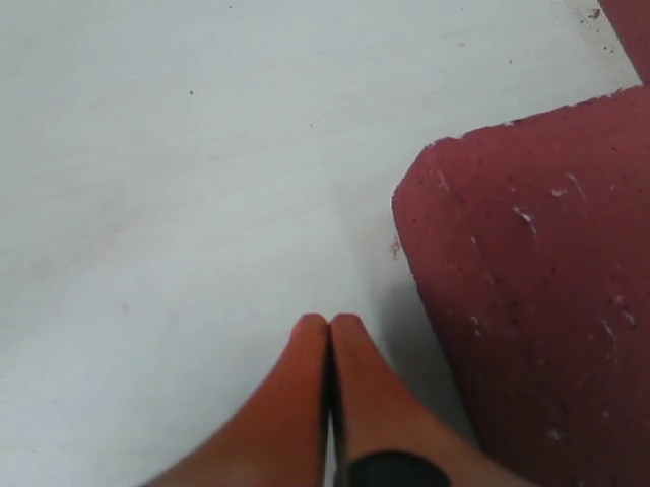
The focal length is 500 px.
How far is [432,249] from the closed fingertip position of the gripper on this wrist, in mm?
56

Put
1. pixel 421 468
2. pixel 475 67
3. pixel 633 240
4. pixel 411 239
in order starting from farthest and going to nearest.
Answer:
pixel 475 67, pixel 411 239, pixel 633 240, pixel 421 468

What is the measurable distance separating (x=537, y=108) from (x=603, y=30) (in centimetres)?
5.8

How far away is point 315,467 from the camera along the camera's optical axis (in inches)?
2.42

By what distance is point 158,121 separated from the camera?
18.4 centimetres

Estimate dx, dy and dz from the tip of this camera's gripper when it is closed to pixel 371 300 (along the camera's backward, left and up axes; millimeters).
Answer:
(-55, -15, 4)

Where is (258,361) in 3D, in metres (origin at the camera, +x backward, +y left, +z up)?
(-0.163, 0.021, -0.046)

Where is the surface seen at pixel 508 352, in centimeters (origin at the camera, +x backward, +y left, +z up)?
(-13.1, -4.8, -3.4)

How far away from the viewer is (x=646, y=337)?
0.428ft

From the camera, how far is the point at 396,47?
8.28 inches

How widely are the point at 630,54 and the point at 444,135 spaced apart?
3.96 inches

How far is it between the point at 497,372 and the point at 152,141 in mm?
137

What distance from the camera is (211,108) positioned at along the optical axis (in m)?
0.19

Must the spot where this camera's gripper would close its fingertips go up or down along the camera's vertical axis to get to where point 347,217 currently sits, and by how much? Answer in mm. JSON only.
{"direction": "up", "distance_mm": 33}

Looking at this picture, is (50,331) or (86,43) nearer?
(50,331)

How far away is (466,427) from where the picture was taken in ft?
0.54

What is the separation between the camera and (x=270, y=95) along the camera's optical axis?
0.637 ft

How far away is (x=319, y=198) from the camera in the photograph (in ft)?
0.60

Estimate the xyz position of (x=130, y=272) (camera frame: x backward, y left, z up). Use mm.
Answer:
(-166, 64, -17)

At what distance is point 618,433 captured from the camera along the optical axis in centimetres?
12.1

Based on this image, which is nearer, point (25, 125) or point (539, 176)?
point (539, 176)

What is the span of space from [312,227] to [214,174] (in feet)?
0.13

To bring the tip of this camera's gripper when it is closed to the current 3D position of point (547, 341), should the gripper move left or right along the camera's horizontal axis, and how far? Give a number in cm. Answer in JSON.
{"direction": "right", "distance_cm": 5.5}

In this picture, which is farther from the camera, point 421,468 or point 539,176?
point 539,176

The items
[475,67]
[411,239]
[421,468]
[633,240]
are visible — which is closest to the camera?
[421,468]

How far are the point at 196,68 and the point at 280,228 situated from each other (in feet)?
0.24
